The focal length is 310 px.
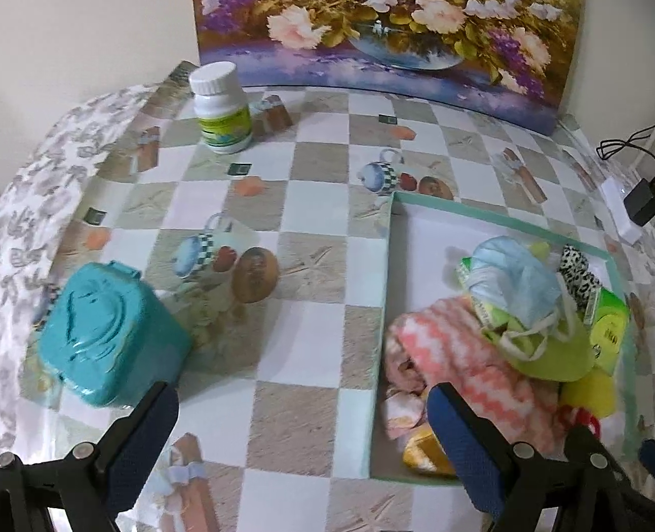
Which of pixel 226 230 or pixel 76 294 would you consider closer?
pixel 76 294

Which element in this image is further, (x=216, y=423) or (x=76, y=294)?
(x=216, y=423)

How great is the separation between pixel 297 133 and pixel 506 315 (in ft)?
1.00

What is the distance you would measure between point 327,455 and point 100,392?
15.5cm

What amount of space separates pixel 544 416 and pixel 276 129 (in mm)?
413

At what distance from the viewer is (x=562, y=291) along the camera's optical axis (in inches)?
7.44

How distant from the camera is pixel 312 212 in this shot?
0.972 feet

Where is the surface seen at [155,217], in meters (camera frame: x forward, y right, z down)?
(0.289, -0.178, -0.055)

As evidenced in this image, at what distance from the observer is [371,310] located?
0.816 feet

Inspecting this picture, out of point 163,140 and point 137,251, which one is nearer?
point 137,251

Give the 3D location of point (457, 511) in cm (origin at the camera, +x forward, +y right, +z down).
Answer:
(16.3, 10.4, 17.8)

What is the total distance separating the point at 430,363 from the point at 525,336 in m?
0.08

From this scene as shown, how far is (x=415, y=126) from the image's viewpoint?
375 mm

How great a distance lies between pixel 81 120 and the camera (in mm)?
420

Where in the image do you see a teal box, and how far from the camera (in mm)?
(109, 335), 137 mm

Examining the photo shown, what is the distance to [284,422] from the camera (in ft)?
0.66

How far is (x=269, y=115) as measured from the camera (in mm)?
380

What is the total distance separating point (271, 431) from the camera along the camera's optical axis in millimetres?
197
